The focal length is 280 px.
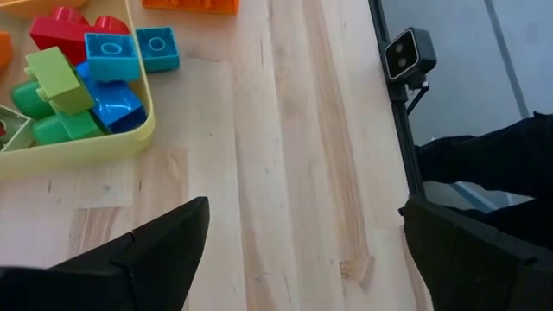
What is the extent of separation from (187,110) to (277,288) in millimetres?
180

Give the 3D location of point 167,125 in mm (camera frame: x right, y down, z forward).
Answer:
(-100, -30, 251)

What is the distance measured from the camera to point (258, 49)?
300mm

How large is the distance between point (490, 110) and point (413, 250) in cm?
189.5

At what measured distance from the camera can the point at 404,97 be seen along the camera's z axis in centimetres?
33.1

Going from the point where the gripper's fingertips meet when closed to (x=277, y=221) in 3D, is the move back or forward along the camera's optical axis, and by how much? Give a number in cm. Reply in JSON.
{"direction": "forward", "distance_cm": 14.8}

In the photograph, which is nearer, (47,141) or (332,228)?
(47,141)

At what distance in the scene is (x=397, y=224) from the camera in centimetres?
29.1

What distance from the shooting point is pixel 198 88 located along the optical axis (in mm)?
269

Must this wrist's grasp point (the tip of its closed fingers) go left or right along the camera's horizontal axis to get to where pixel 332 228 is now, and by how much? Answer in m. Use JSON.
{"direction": "right", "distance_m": 0.041}

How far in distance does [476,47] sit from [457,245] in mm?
2099

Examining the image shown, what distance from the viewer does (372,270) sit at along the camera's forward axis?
270 mm

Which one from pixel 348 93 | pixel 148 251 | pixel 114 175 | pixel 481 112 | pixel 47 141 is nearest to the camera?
pixel 148 251

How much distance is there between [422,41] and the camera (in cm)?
29.5

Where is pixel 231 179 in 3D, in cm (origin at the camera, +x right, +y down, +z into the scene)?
(-4.3, 1.9, 25.5)

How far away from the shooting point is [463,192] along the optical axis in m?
1.190

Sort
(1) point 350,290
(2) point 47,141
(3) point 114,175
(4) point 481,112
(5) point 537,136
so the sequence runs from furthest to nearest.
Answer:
(4) point 481,112 > (5) point 537,136 > (1) point 350,290 > (3) point 114,175 > (2) point 47,141

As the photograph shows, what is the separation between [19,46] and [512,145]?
32.31 inches

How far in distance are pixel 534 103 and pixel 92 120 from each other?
2280mm

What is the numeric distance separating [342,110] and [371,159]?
62 millimetres

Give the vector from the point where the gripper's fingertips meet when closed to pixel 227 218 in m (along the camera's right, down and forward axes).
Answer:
(-0.055, 0.033, 0.136)

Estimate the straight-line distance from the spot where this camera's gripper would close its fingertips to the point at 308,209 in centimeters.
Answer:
16.2

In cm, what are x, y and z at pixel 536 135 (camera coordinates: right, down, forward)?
(52.6, -4.8, 56.7)

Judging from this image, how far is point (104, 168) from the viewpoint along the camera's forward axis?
0.748ft

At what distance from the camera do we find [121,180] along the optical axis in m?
0.230

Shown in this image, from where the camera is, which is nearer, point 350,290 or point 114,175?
point 114,175

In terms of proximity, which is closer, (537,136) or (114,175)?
(114,175)
